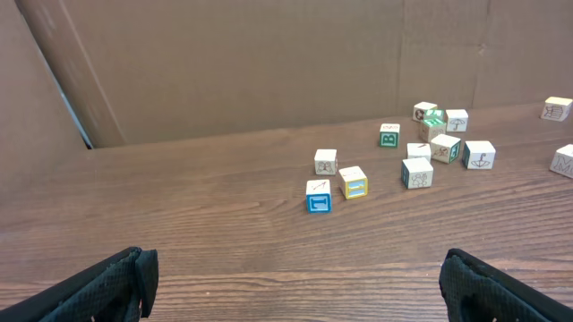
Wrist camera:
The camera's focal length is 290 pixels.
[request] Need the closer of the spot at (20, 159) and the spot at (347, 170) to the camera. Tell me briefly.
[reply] The spot at (347, 170), it seems.
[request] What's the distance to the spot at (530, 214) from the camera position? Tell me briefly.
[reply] Somewhere near 32.0 centimetres.
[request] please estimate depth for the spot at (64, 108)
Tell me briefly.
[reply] Approximately 68.7 centimetres.
